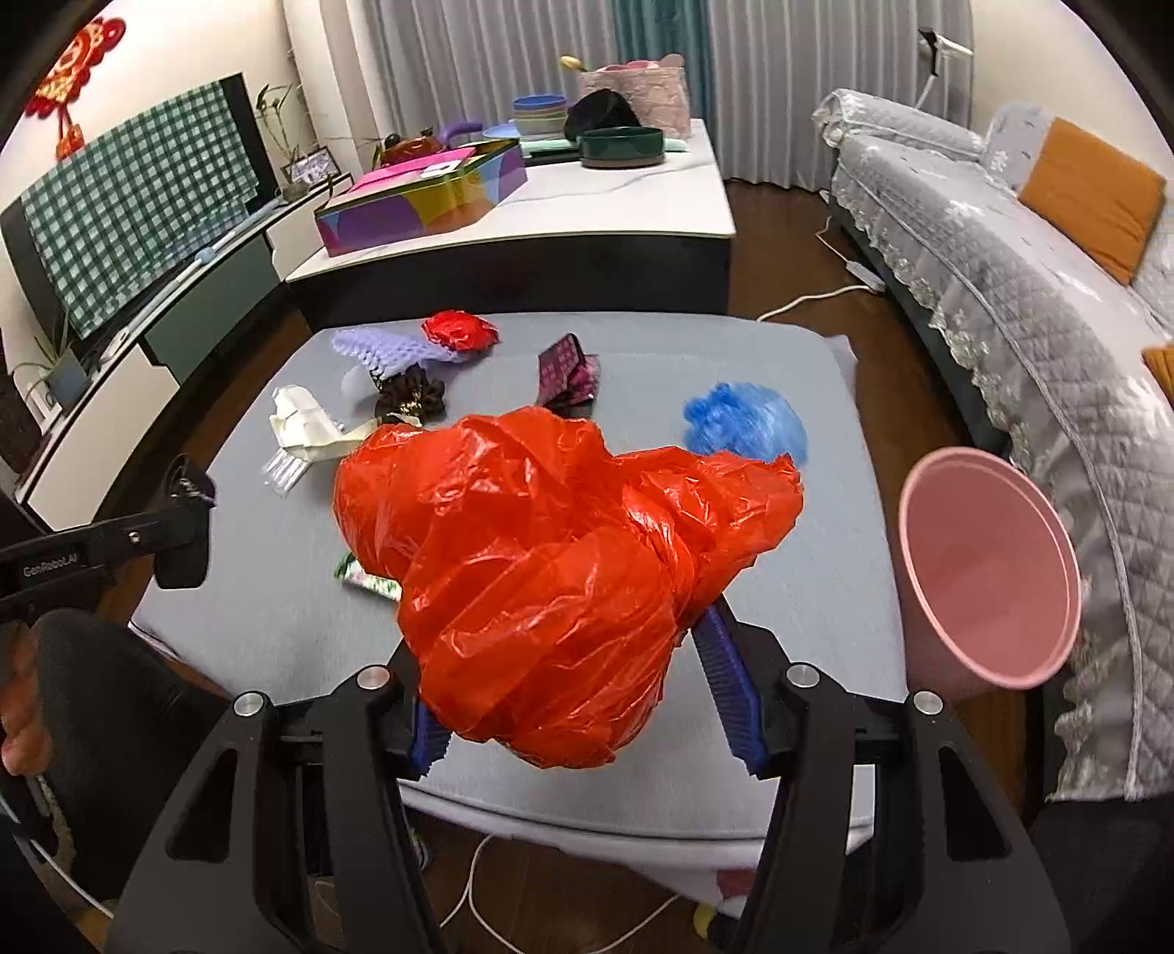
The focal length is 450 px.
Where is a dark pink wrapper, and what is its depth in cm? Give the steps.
Location: (566, 368)
Endpoints: (538, 371), (600, 375)
Apparent span = √((600 - 538)² + (375 - 371)²) = 62 px
Real span ≈ 5.6 cm
Depth = focal length · real span / apparent span = 450 · 5.6 / 62 = 40.6 cm
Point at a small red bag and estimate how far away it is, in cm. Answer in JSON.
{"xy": [459, 331], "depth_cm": 41.5}
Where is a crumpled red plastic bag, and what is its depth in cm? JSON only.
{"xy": [558, 580], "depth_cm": 7.0}
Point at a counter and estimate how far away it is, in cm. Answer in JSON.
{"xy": [588, 199], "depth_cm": 47.8}
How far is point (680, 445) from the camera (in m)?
0.344
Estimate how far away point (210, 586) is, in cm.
30.7
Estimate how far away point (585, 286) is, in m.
0.452
